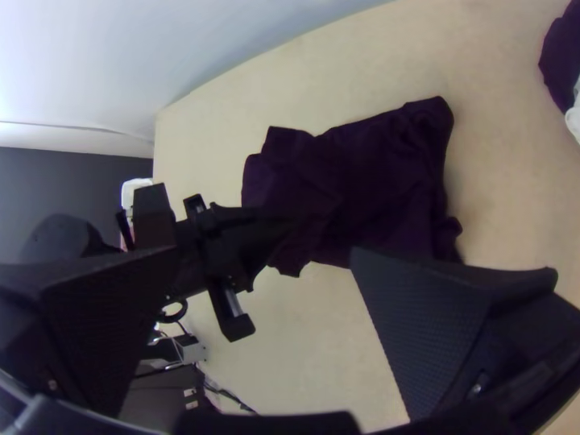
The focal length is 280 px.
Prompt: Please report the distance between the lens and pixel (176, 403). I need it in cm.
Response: I'd say 170.6 cm.

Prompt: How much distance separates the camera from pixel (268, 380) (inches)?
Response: Roughly 19.1 in.

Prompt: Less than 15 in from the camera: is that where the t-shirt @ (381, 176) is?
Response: yes

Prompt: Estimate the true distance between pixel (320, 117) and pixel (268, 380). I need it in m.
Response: approx 0.492 m

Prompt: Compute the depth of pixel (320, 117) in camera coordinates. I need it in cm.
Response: Approximately 38.6 cm.

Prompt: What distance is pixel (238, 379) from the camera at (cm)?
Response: That's 55.1 cm.

